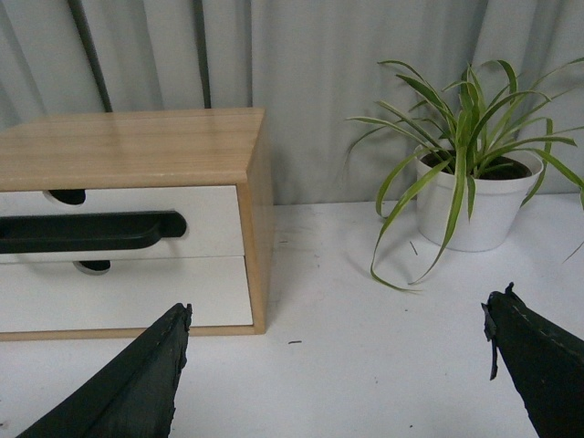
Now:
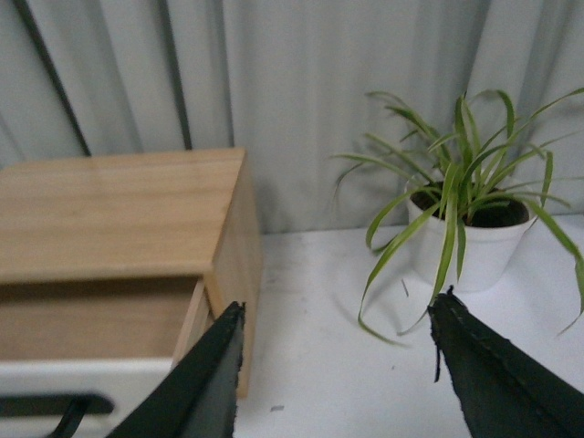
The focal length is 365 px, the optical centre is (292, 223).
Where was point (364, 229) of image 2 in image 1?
[372, 201]
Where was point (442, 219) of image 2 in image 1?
[451, 173]
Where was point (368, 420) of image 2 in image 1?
[384, 351]
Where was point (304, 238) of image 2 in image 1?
[314, 208]
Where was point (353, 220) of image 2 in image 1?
[361, 191]
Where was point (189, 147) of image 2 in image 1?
[210, 107]
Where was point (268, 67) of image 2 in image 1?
[289, 31]
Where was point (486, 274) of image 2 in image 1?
[492, 231]
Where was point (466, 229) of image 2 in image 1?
[475, 181]
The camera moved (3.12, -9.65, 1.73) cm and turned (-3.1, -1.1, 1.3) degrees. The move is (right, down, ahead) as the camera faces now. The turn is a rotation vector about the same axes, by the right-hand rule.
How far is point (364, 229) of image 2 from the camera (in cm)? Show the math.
Same point in image 1: (372, 201)
Lens distortion: small
Without the rotation = (372, 201) rotated by (3.1, 1.1, -1.3) degrees = (379, 179)
Shift in y = 179 - 229 = -50 px
Pixels from centre = 179 - 223 = -44 px
Depth = (focal length · move down - pixels from centre · move ahead) / shift = (365 · (-9.65) - (-44) · 1.73) / (-50) = (-3522.25 - (-76.12)) / (-50) = -3446.13 / (-50) = 68.9 cm
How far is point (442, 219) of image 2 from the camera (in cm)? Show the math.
Same point in image 1: (451, 173)
Lens distortion: small
Without the rotation = (451, 173) rotated by (3.1, 1.1, -1.3) degrees = (460, 148)
Shift in y = 148 - 219 = -71 px
Pixels from centre = 148 - 223 = -75 px
Depth = (focal length · move down - pixels from centre · move ahead) / shift = (365 · (-9.65) - (-75) · 1.73) / (-71) = (-3522.25 - (-129.75)) / (-71) = -3392.5 / (-71) = 47.8 cm
